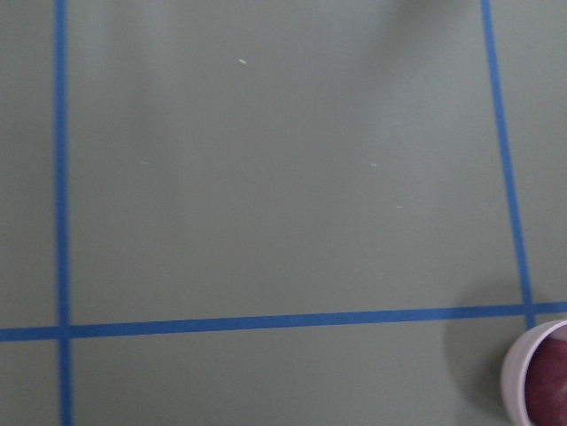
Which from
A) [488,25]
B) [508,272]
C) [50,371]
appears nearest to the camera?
[50,371]

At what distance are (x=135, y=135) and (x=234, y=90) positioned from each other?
0.10 metres

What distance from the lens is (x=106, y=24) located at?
0.38 meters

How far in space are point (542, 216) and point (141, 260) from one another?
1.234 feet

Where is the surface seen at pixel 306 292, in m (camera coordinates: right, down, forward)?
(0.021, 0.069, 0.366)

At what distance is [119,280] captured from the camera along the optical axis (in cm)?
35.4

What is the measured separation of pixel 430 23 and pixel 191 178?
0.28 m

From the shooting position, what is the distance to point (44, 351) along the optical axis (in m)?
0.34

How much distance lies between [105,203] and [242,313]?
0.15 m

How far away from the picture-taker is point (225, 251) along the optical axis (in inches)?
14.36

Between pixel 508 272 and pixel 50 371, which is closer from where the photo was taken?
pixel 50 371

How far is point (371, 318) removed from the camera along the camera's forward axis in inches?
14.47

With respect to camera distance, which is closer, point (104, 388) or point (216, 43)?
point (104, 388)

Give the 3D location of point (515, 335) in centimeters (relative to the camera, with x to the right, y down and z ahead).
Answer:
(21.3, 11.1, 37.8)

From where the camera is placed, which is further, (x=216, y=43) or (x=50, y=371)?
(x=216, y=43)

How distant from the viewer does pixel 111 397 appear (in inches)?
13.51

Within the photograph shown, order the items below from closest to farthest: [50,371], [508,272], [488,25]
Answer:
[50,371] < [508,272] < [488,25]

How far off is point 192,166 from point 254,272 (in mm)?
111

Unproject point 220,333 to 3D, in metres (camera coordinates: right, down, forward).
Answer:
(-0.055, 0.102, 0.356)

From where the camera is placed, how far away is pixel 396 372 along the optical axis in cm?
36.4

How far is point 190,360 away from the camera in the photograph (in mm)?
351

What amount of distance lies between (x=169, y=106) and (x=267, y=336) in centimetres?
22.4

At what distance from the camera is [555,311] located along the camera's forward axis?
1.260 feet
